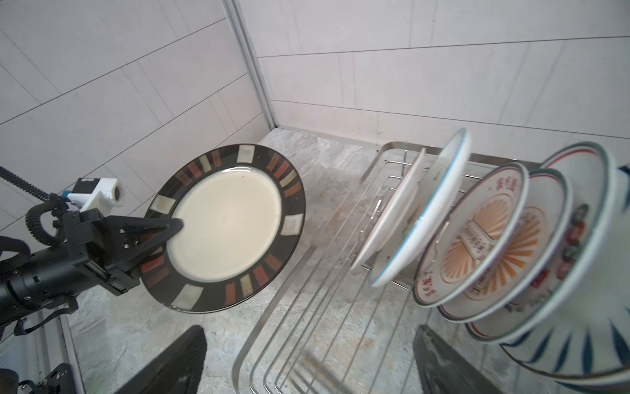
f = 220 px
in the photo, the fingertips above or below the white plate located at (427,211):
below
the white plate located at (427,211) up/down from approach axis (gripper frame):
0.003m up
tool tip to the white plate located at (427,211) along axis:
0.106m
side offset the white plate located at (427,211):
0.109m to the right
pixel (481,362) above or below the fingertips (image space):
below
